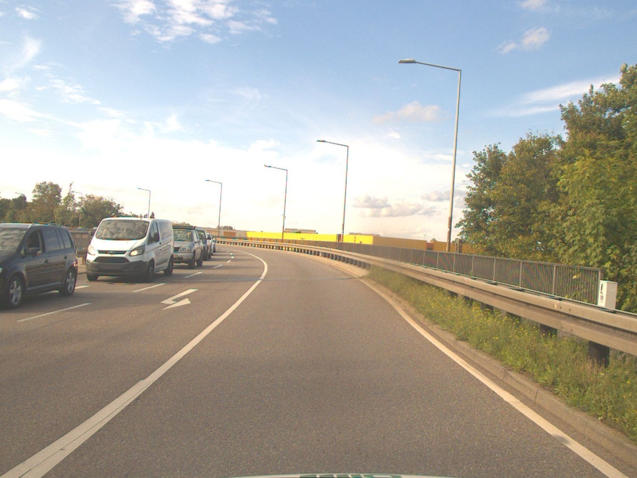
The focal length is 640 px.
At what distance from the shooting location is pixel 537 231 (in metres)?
24.5

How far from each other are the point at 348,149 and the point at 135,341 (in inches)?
1741

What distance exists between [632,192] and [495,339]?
7460 mm

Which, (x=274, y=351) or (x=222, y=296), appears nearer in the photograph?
(x=274, y=351)

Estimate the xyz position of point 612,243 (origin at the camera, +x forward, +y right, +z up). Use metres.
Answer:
(13.35, 6.10, -0.09)

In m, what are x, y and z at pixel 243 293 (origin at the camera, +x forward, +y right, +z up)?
(16.97, -1.97, -1.38)

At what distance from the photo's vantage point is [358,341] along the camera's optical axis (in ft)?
31.1

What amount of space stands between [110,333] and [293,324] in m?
3.06

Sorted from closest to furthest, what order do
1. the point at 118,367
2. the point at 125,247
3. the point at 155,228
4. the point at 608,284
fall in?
1. the point at 118,367
2. the point at 608,284
3. the point at 125,247
4. the point at 155,228

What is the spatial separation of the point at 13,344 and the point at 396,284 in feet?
34.3

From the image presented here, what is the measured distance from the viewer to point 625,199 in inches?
539

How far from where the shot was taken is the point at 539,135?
24.0m

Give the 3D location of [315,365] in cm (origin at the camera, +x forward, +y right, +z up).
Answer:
(776, -3, -144)

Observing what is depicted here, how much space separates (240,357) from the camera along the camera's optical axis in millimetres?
8168

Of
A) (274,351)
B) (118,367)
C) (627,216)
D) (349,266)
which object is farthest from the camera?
(349,266)

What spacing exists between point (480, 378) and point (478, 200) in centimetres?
2090

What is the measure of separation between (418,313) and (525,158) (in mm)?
15684

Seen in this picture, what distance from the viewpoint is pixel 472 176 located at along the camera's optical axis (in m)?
29.4

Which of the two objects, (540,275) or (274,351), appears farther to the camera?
(540,275)

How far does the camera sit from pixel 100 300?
566 inches

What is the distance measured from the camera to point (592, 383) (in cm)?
574

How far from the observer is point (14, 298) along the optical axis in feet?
40.4
